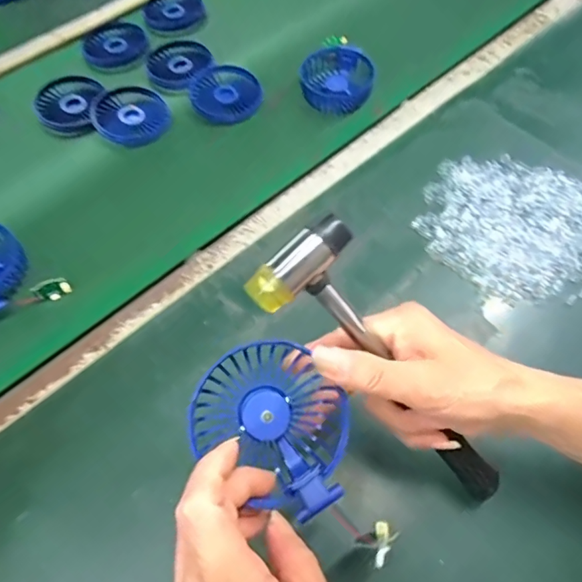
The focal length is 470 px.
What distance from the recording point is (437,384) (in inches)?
9.70

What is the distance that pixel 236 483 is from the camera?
238mm

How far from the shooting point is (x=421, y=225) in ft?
1.53

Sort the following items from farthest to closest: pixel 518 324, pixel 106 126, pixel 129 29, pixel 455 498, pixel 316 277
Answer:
pixel 129 29, pixel 106 126, pixel 518 324, pixel 455 498, pixel 316 277

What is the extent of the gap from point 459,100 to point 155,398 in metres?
0.46

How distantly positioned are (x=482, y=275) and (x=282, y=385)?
247 mm

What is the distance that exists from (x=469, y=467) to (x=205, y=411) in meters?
0.19

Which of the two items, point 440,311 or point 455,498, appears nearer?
point 455,498

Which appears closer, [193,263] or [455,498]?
[455,498]

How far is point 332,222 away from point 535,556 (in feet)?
0.96

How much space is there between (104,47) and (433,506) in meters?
0.66

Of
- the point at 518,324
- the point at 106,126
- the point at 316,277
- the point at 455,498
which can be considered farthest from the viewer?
the point at 106,126

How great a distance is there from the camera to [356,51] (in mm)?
568

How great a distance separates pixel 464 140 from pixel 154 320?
384mm

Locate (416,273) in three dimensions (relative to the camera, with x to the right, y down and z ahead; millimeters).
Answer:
(120, -17, 446)

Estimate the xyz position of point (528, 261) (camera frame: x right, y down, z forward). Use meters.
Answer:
(0.223, -0.028, 0.437)

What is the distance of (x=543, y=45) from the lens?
607mm

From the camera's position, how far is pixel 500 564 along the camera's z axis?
13.46 inches

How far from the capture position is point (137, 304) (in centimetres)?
44.4

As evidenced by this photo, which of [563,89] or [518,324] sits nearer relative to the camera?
[518,324]

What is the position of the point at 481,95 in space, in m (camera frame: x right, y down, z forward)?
(0.224, -0.229, 0.545)

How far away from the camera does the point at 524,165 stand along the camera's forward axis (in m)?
0.50

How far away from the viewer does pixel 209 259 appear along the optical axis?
0.46 m
